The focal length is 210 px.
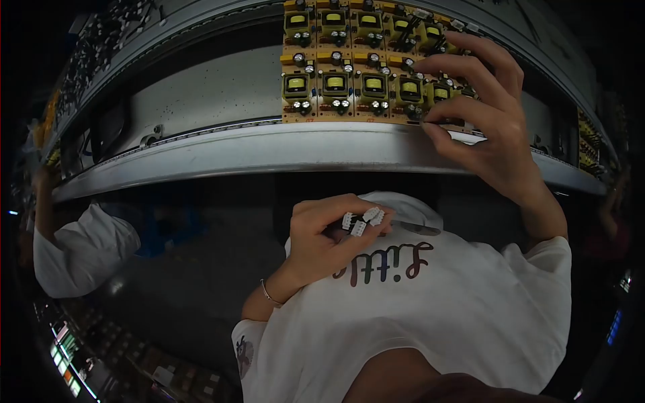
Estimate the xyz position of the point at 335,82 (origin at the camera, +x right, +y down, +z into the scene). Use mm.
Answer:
(7, -115, 160)

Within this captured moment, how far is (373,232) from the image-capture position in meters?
0.164

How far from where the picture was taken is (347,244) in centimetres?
16.6

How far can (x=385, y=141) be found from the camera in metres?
0.184

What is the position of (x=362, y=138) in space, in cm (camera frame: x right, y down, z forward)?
(3.2, -6.7, 18.3)

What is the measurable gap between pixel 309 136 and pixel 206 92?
0.807 ft

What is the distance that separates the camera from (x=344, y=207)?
15.5 cm

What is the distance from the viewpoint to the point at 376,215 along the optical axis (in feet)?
0.486

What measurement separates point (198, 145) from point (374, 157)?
18.4 centimetres

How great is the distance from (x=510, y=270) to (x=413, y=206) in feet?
0.726

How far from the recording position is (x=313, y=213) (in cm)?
15.7

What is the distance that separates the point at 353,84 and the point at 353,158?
76mm

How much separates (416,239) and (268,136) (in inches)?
7.74

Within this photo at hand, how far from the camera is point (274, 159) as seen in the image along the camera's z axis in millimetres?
188

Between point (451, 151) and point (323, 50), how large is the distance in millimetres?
157

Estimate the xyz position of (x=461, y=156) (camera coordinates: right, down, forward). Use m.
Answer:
(0.103, -0.041, 0.131)

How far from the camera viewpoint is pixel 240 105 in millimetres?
273

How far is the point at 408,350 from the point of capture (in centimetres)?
12.9
